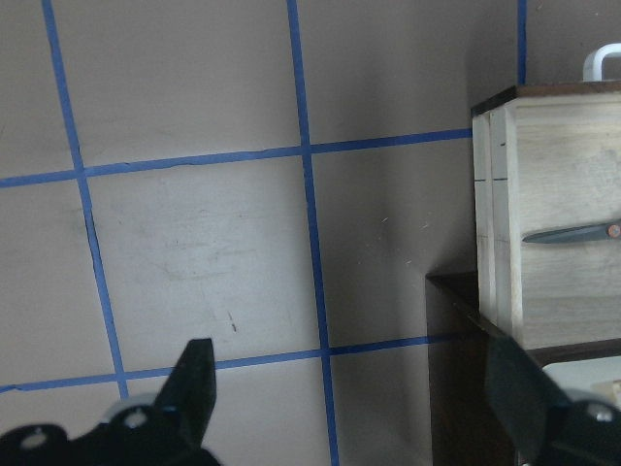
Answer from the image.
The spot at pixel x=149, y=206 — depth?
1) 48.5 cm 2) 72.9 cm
1
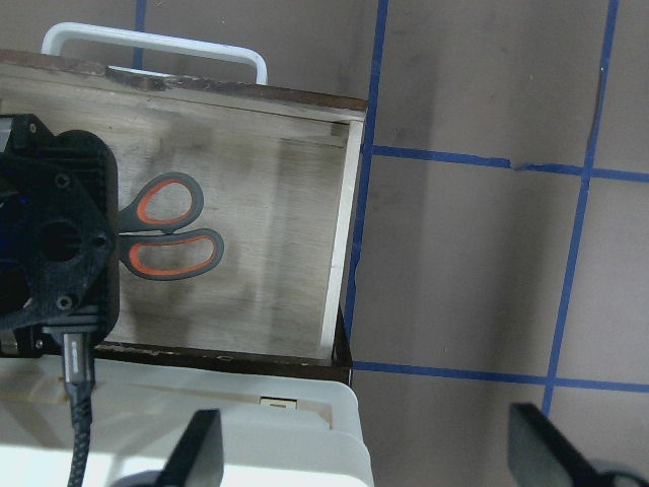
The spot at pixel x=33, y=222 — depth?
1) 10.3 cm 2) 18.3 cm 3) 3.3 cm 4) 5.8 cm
2
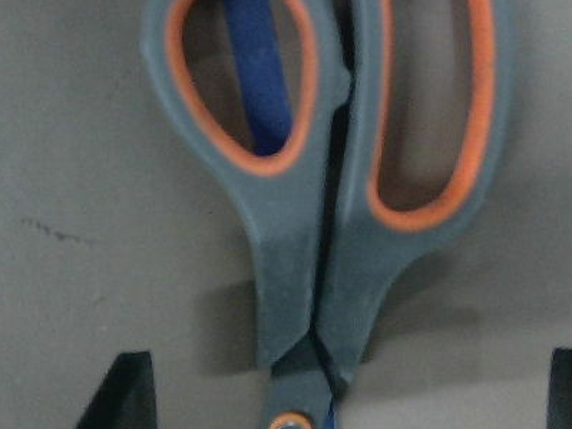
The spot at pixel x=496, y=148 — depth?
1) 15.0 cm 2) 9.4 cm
1
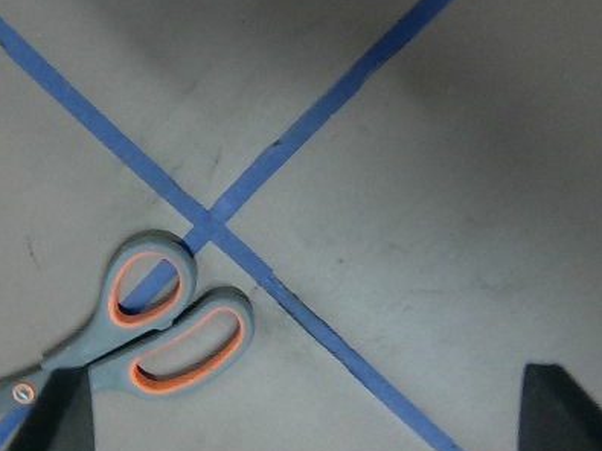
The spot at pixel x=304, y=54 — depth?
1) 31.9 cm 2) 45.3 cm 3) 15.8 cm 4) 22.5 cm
1
